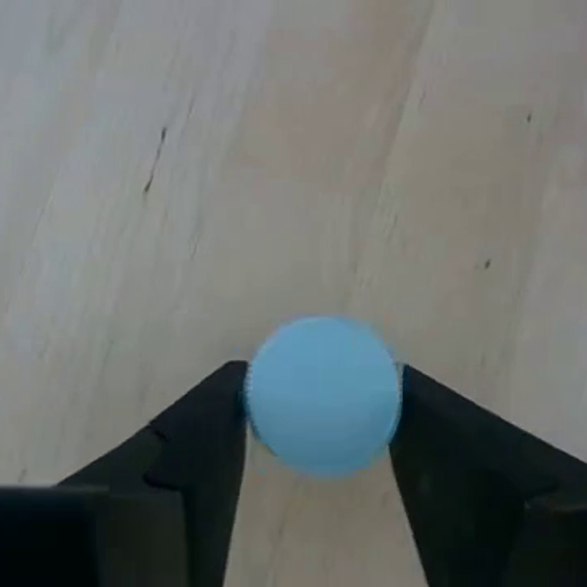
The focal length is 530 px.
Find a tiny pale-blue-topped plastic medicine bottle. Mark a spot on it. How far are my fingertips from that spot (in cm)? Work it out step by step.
Where the fingertips would meet: at (319, 391), depth ≈ 11.0 cm
Tiny pale-blue-topped plastic medicine bottle: at (325, 397), depth ≈ 9.2 cm
Forward = object depth - fingertip depth = 9.2 - 11.0 = -1.8 cm
Right of the fingertips ≈ -0.1 cm
Down from the fingertips ≈ -0.2 cm
Straight-line distance = sqrt(forward^2 + right^2 + down^2) = sqrt((-1.8)^2 + (-0.1)^2 + (-0.2)^2) = 1.8 cm
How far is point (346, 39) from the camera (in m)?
0.163
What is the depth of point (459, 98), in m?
0.161
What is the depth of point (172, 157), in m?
0.159
